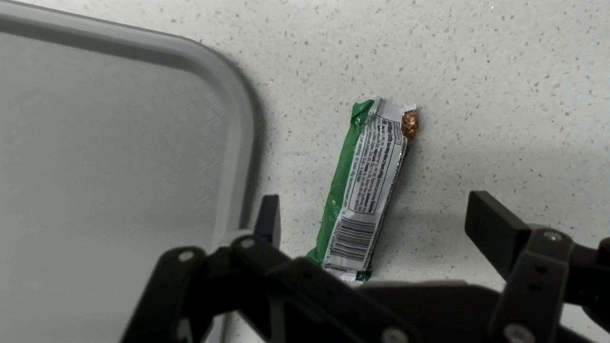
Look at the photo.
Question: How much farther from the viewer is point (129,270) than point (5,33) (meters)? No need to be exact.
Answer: Compared with point (5,33), point (129,270) is farther from the lens by 0.05 m.

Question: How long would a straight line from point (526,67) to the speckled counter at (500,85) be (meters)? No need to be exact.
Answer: The segment joining point (526,67) and the speckled counter at (500,85) has a length of 0.02 m.

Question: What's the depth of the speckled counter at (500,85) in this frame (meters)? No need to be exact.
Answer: The camera sees the speckled counter at (500,85) at a depth of 0.24 m.

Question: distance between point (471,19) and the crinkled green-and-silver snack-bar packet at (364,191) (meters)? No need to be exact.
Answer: Measured in 3D, the distance from point (471,19) to the crinkled green-and-silver snack-bar packet at (364,191) is 0.13 m.

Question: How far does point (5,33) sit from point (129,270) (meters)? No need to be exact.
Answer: distance from point (129,270) to point (5,33) is roughly 0.18 m

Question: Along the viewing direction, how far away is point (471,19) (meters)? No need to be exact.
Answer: Measured from the camera, point (471,19) is 0.23 m away.

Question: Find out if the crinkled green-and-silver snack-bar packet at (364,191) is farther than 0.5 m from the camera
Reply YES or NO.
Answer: NO

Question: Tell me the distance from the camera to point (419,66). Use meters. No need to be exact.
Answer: Judging by eye, point (419,66) is 0.23 m from the camera.

